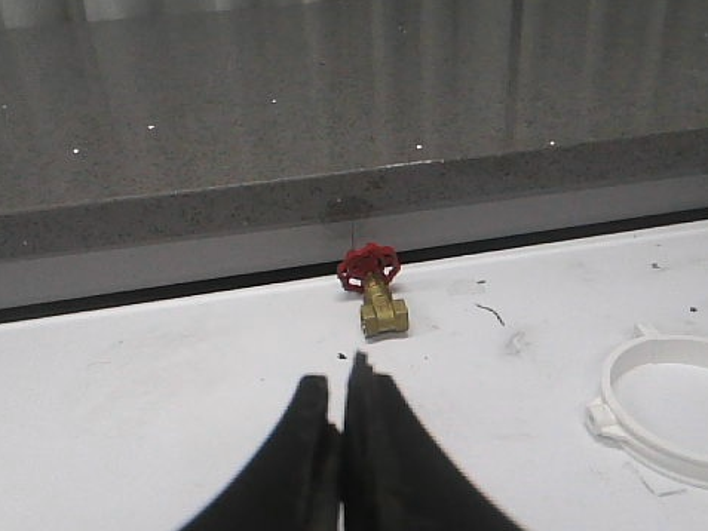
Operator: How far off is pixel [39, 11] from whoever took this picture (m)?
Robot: 1.061 m
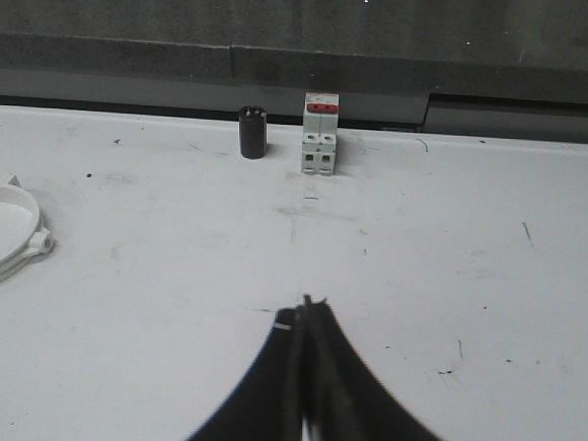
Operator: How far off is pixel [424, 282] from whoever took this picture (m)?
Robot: 0.429 m
